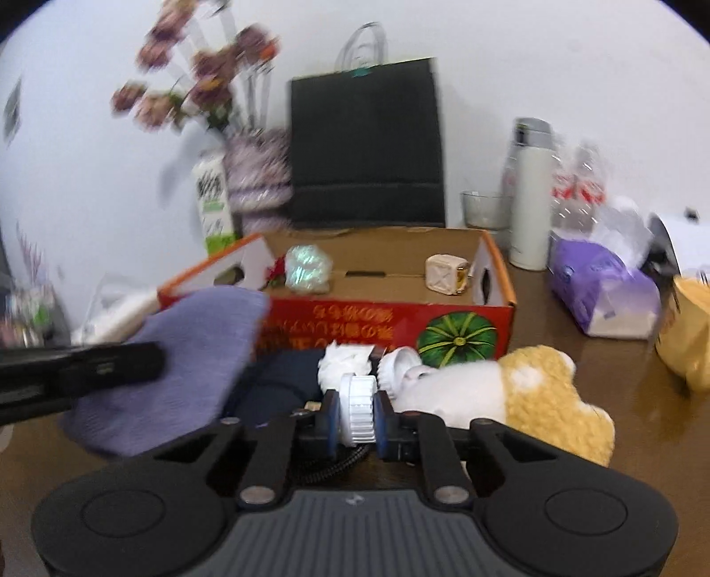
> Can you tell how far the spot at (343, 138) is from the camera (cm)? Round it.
46 cm
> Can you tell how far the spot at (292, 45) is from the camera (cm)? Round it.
46 cm
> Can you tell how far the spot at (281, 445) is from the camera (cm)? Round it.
8 cm
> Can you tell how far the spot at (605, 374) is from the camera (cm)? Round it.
22 cm
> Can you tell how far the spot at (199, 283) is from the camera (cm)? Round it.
34 cm
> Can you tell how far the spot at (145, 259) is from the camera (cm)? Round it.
84 cm
